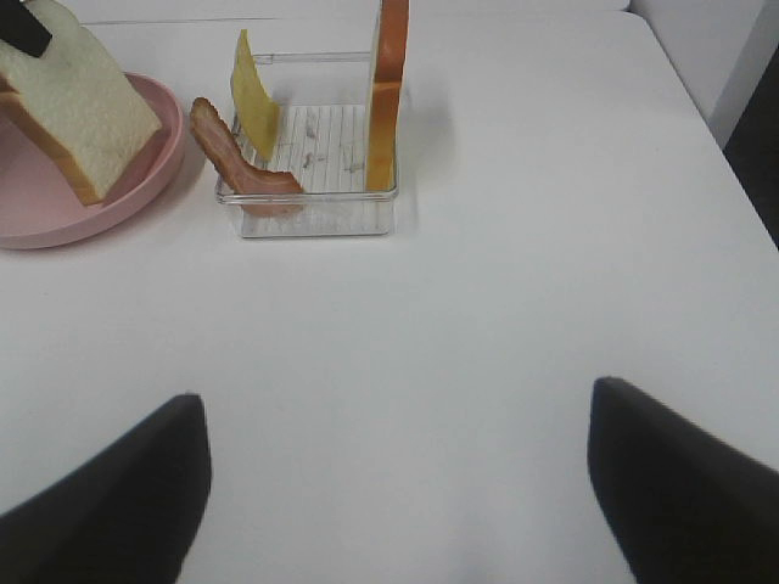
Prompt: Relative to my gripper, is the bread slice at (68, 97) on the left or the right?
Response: Left

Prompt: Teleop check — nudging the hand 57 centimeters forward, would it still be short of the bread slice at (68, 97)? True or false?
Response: False

